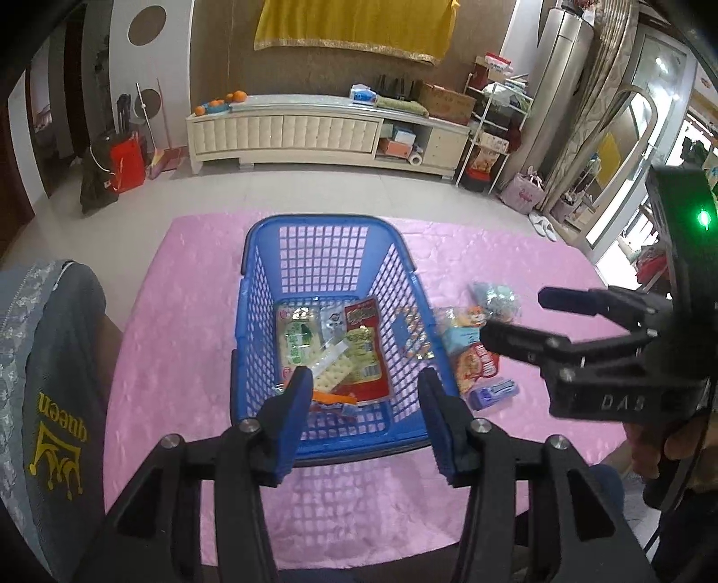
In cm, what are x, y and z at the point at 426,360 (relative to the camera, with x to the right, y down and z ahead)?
(5.9, 5.6, 24.8)

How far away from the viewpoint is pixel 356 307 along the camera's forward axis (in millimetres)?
375

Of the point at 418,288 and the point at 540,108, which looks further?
the point at 540,108

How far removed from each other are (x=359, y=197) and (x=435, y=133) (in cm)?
66.8

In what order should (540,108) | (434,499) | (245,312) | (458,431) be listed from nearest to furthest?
(458,431), (245,312), (434,499), (540,108)

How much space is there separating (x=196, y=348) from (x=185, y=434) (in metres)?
0.117

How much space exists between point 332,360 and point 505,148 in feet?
6.047

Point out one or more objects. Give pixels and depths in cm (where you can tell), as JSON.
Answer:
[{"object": "blue plastic basket", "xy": [251, 314]}, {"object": "orange snack stick", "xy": [332, 397], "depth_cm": 27.2}, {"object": "green cracker pack", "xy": [296, 341], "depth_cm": 33.4}, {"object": "white sideboard", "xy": [287, 130], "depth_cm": 128.2}, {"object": "red snack pack", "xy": [366, 359], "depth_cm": 33.7}]

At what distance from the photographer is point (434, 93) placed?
1257 mm

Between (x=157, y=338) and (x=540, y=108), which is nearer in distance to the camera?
(x=157, y=338)

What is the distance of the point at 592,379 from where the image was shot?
0.235 feet

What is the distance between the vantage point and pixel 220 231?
1.487ft

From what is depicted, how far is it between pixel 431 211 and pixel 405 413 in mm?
1351

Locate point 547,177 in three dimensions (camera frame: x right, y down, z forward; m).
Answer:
(1.420, -0.948, 1.618)

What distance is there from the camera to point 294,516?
0.217 meters

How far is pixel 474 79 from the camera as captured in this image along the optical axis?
1.308 m

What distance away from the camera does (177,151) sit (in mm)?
1392

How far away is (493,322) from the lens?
136 mm
